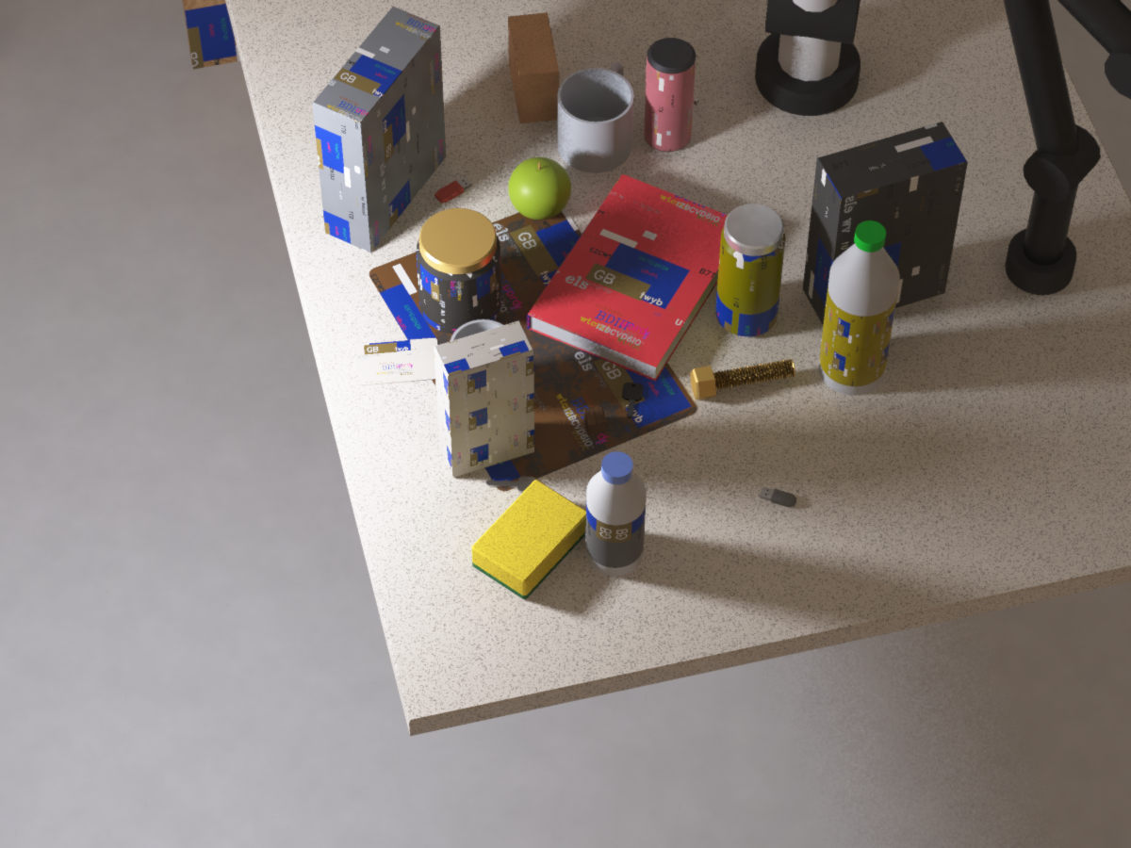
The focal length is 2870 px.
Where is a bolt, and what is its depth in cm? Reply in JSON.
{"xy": [737, 377], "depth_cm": 296.8}
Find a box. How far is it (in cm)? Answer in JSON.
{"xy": [894, 198], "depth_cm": 289.5}
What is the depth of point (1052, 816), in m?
3.56
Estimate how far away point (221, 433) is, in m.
3.90
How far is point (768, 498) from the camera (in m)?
2.90
